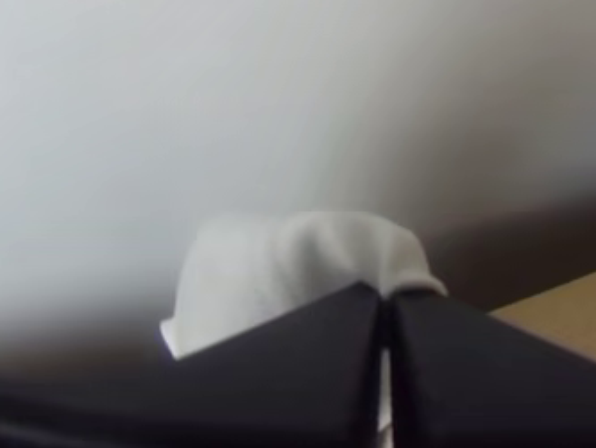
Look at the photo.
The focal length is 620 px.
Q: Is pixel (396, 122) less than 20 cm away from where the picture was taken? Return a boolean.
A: False
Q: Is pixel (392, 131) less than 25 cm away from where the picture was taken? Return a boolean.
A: False
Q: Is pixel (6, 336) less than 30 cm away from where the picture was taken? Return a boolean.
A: False
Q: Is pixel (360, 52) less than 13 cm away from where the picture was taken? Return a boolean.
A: False
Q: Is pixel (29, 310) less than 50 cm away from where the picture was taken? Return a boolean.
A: True
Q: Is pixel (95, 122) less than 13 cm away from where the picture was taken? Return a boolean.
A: False
